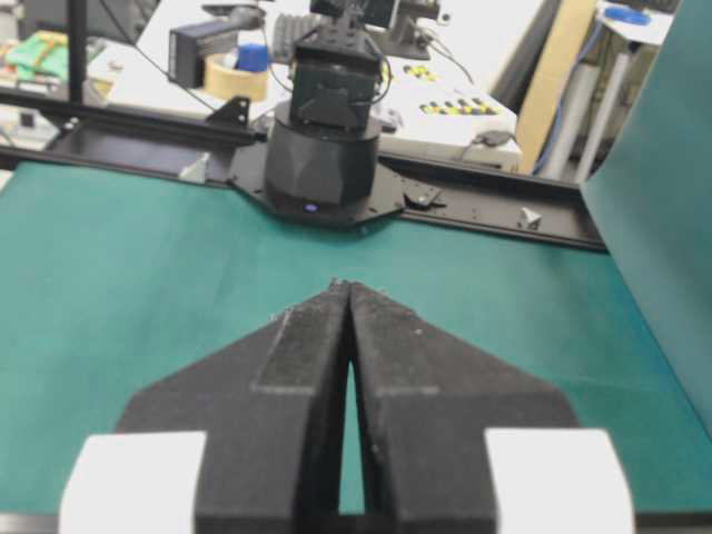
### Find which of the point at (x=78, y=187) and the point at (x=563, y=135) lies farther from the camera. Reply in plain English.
I'd go with the point at (x=563, y=135).

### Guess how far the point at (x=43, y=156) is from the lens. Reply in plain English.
31.2 in, roughly.

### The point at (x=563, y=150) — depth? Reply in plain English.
The depth is 112.4 in.

